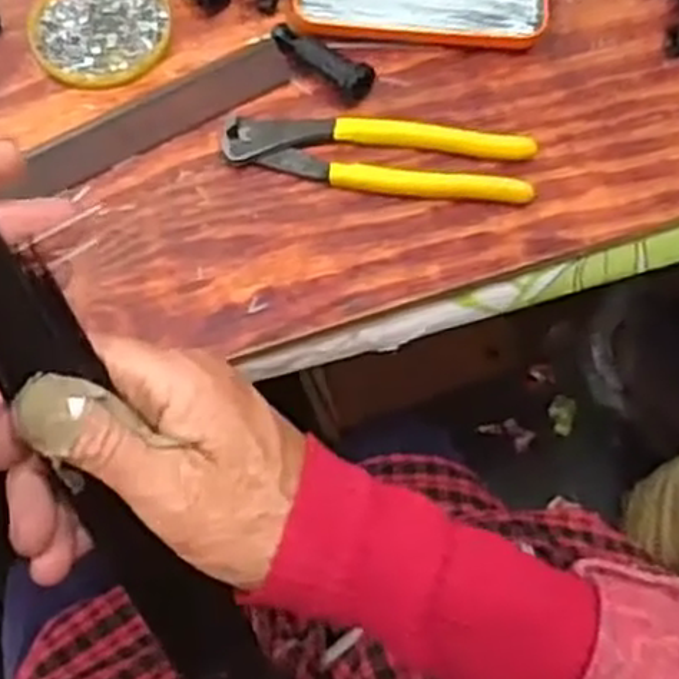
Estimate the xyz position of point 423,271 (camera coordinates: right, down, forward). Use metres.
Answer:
(0.043, -0.036, 0.507)

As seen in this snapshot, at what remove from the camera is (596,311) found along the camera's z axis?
1.28m

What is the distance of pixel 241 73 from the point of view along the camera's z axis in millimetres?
545

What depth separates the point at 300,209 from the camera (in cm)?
51.5

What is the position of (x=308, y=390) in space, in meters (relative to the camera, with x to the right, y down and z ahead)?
(-0.040, 0.060, 1.207)

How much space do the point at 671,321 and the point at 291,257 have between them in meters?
0.85

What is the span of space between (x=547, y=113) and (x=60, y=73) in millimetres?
282

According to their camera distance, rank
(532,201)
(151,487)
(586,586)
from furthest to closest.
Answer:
(532,201) > (586,586) > (151,487)

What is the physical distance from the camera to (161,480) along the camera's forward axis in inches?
12.16

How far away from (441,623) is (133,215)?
0.29m

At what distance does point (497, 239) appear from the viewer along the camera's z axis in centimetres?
51.5

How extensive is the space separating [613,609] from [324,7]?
37.5 centimetres

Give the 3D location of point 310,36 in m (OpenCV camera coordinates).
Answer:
(-0.017, -0.179, 0.555)

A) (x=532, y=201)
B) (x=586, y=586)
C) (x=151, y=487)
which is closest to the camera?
(x=151, y=487)

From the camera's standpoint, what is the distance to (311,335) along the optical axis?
1.653 feet

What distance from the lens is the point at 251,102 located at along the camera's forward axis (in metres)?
0.54

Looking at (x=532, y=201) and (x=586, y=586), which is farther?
(x=532, y=201)

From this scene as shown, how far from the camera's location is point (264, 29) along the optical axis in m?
0.56

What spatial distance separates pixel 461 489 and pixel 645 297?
0.67m

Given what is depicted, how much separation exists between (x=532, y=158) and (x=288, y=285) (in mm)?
154

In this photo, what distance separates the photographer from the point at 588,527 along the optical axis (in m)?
0.64

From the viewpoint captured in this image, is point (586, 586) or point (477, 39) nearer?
point (586, 586)
